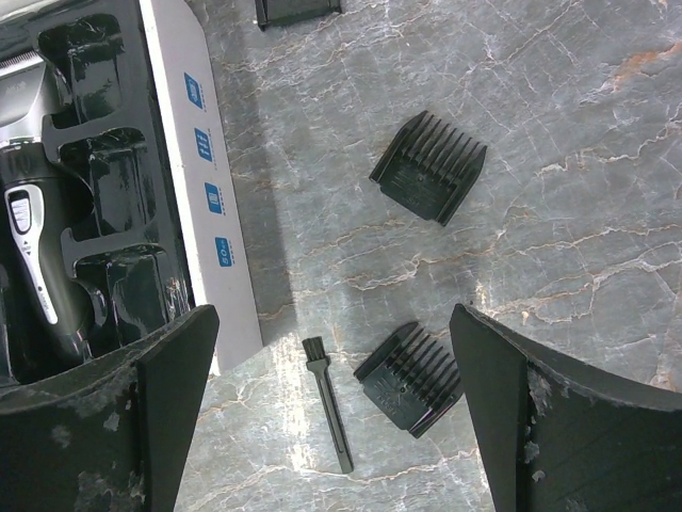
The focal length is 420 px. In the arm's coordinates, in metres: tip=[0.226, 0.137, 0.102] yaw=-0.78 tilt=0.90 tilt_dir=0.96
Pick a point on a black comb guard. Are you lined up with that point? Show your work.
Black comb guard: at (427, 171)
Where the gripper would land if it went straight down: (368, 295)
Gap right in the image ≈ 0.034 m
Gap up in the image ≈ 0.068 m
Image right, in the arm's axes = (cos(yaw), sin(yaw)) = (cos(-0.78), sin(-0.78)) = (0.711, -0.703)
Image up, in the arm's axes = (-sin(yaw), cos(yaw)) = (0.703, 0.711)
Move = gap right × image right + gap up × image up = 0.034 × (0.711, -0.703) + 0.068 × (0.703, 0.711) = (0.072, 0.024) m
New position = tip + move = (0.226, 0.137) + (0.072, 0.024) = (0.298, 0.161) m
Distance to move = √(0.072² + 0.024²) = 0.076 m
Lined up (within 0.02 m)? 0.076 ≥ 0.02, so no
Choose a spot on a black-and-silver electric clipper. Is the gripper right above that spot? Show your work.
Black-and-silver electric clipper: at (36, 187)
Where the gripper would land if it went straight down: (368, 295)
Gap right in the image ≈ -0.171 m
Gap up in the image ≈ 0.061 m
Image right, in the arm's axes = (cos(yaw), sin(yaw)) = (cos(-0.78), sin(-0.78)) = (0.711, -0.703)
Image up, in the arm's axes = (-sin(yaw), cos(yaw)) = (0.703, 0.711)
Move = gap right × image right + gap up × image up = -0.171 × (0.711, -0.703) + 0.061 × (0.703, 0.711) = (-0.079, 0.164) m
New position = tip + move = (0.226, 0.137) + (-0.079, 0.164) = (0.147, 0.301) m
Distance to move = √((-0.079)² + 0.164²) = 0.182 m
Lined up (within 0.02 m)? 0.182 ≥ 0.02, so no
